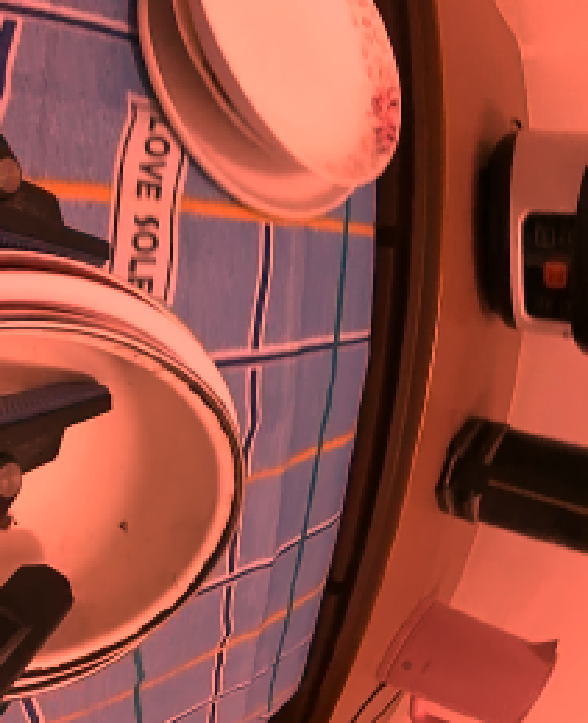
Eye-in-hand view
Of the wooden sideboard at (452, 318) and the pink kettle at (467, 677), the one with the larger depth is the pink kettle.
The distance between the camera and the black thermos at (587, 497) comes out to thirty-four centimetres.
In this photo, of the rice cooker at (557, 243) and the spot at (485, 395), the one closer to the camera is the rice cooker at (557, 243).
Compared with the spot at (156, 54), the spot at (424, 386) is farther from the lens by twenty centimetres.
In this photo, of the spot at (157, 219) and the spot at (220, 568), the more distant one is the spot at (220, 568).
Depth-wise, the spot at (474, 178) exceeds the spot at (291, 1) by sixteen centimetres.
